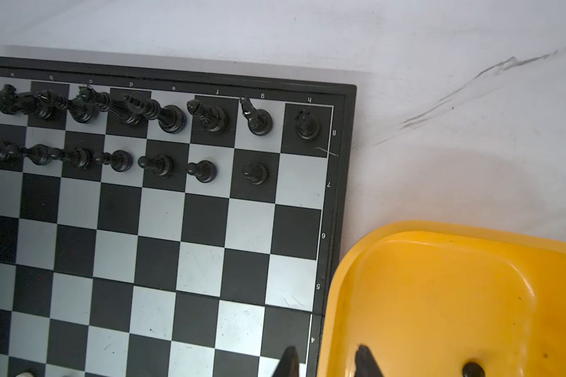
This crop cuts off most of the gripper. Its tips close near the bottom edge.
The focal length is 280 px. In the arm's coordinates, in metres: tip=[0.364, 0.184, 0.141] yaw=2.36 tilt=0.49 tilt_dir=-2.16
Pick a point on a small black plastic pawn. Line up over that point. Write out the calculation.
Small black plastic pawn: at (201, 170)
Going straight down, the gripper lands at: (333, 300)
Gap right in the picture: about -0.094 m
Gap up in the picture: about 0.075 m
Picture right, in the arm's axes = (cos(yaw), sin(yaw)) = (cos(2.36), sin(2.36)) = (-0.710, 0.704)
Picture up, in the arm's axes = (-sin(yaw), cos(yaw)) = (-0.704, -0.710)
Move = gap right * picture right + gap up * picture up = -0.094 * (-0.710, 0.704) + 0.075 * (-0.704, -0.710) = (0.014, -0.119) m
Goal = tip + move = (0.364, 0.184) + (0.014, -0.119) = (0.378, 0.065) m
Distance to move = sqrt(0.014^2 + (-0.119)^2) = 0.120 m
Lined up to begin with (within 0.02 m)? 0.120 >= 0.02, so no
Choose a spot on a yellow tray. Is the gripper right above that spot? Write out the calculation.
Yellow tray: at (445, 295)
Going straight down, the gripper lands at: (333, 300)
Gap right in the picture: about 0.082 m
Gap up in the picture: about -0.013 m
Picture right, in the arm's axes = (cos(yaw), sin(yaw)) = (cos(2.36), sin(2.36)) = (-0.710, 0.704)
Picture up, in the arm's axes = (-sin(yaw), cos(yaw)) = (-0.704, -0.710)
Move = gap right * picture right + gap up * picture up = 0.082 * (-0.710, 0.704) + (-0.013) * (-0.704, -0.710) = (-0.049, 0.067) m
Goal = tip + move = (0.364, 0.184) + (-0.049, 0.067) = (0.315, 0.251) m
Distance to move = sqrt((-0.049)^2 + 0.067^2) = 0.083 m
Lined up (within 0.02 m)? 0.083 >= 0.02, so no
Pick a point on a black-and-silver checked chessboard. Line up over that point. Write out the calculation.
Black-and-silver checked chessboard: at (144, 285)
Going straight down, the gripper lands at: (333, 300)
Gap right in the picture: about -0.152 m
Gap up in the picture: about -0.006 m (as if seen from straight overhead; perspective puts the point's pixel above the landing spot)
Picture right, in the arm's axes = (cos(yaw), sin(yaw)) = (cos(2.36), sin(2.36)) = (-0.710, 0.704)
Picture up, in the arm's axes = (-sin(yaw), cos(yaw)) = (-0.704, -0.710)
Move = gap right * picture right + gap up * picture up = -0.152 * (-0.710, 0.704) + (-0.006) * (-0.704, -0.710) = (0.112, -0.103) m
Goal = tip + move = (0.364, 0.184) + (0.112, -0.103) = (0.476, 0.081) m
Distance to move = sqrt(0.112^2 + (-0.103)^2) = 0.152 m
Lined up to begin with (within 0.02 m)? 0.152 >= 0.02, so no
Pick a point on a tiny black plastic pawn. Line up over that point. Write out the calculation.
Tiny black plastic pawn: at (472, 372)
Going straight down, the gripper lands at: (333, 300)
Gap right in the picture: about 0.099 m
Gap up in the picture: about -0.064 m
Picture right, in the arm's axes = (cos(yaw), sin(yaw)) = (cos(2.36), sin(2.36)) = (-0.710, 0.704)
Picture up, in the arm's axes = (-sin(yaw), cos(yaw)) = (-0.704, -0.710)
Move = gap right * picture right + gap up * picture up = 0.099 * (-0.710, 0.704) + (-0.064) * (-0.704, -0.710) = (-0.025, 0.115) m
Goal = tip + move = (0.364, 0.184) + (-0.025, 0.115) = (0.339, 0.299) m
Distance to move = sqrt((-0.025)^2 + 0.115^2) = 0.118 m
Lined up to begin with (within 0.02 m)? 0.118 >= 0.02, so no
